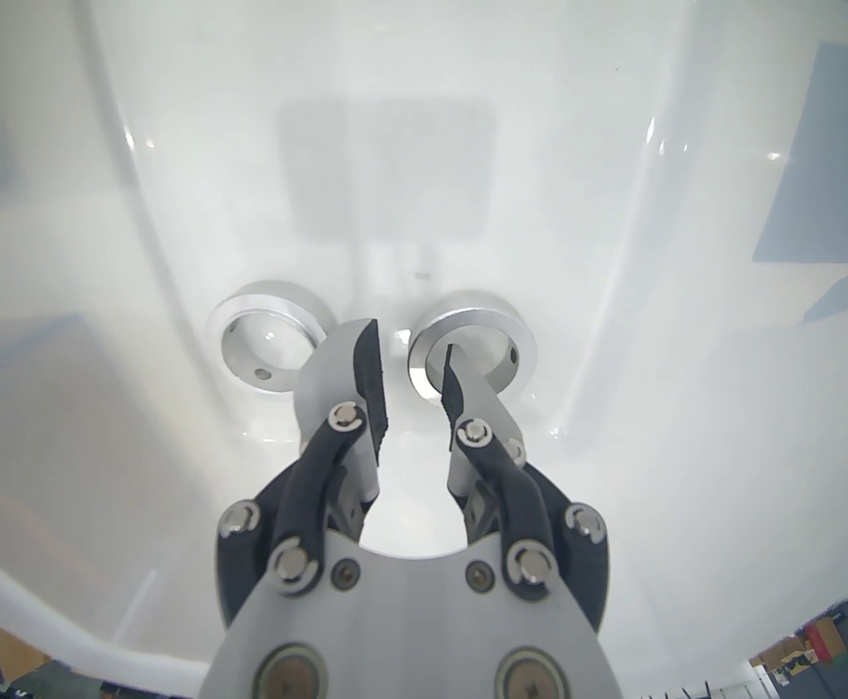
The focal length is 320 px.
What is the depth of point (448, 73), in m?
0.089
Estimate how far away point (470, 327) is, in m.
0.131
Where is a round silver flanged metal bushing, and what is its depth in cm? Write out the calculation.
Location: (478, 321)
Endpoints: (408, 351), (534, 339)
Size in the image = √((534 - 408)² + (351 - 339)²) = 127 px
True size ≈ 5.0 cm
Distance = focal length × true size / size in the image = 320 × 5.0 / 127 = 12.6 cm
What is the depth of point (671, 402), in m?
0.155
